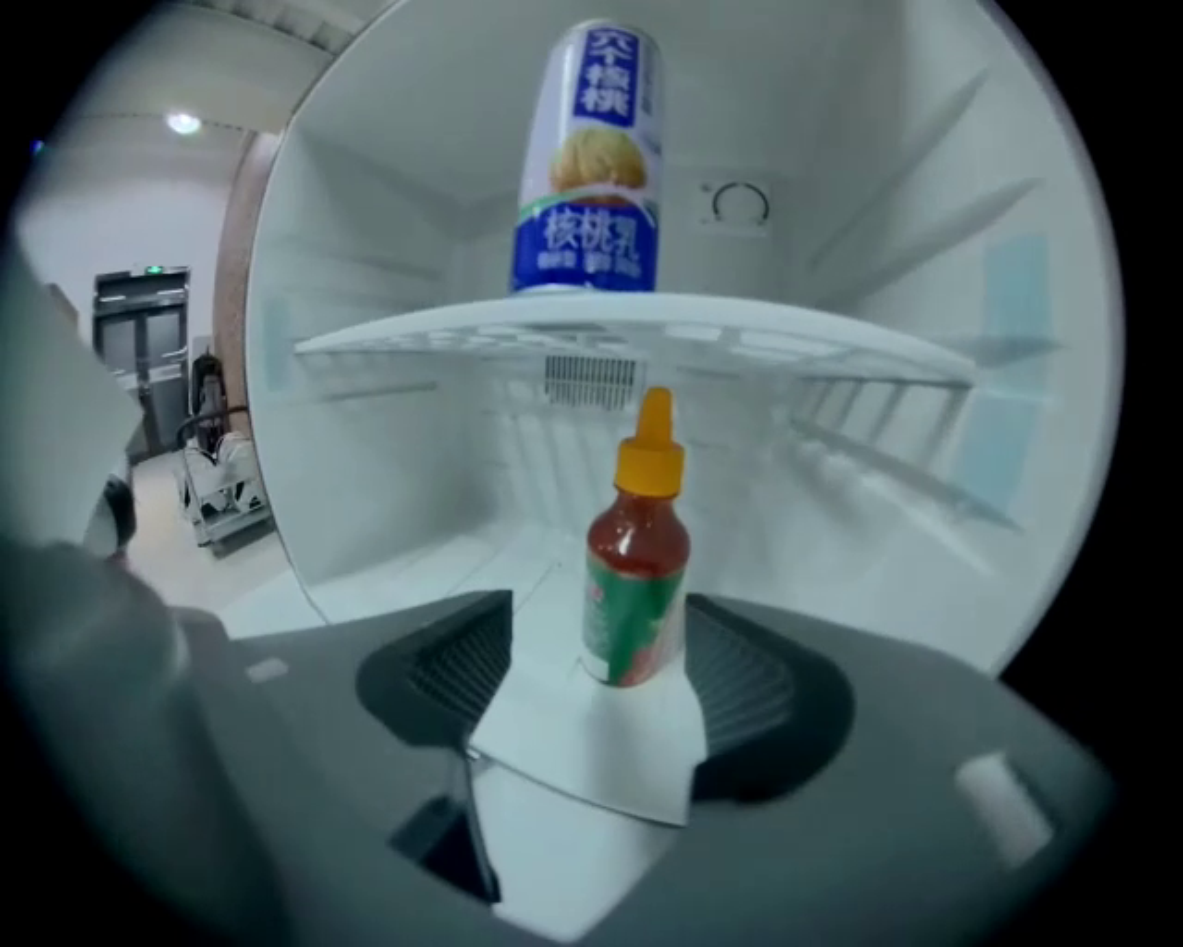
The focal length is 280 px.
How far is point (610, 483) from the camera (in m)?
0.270
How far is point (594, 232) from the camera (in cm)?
6.5
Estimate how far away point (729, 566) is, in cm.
23.6
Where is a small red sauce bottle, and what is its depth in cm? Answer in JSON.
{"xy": [638, 544], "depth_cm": 12.6}
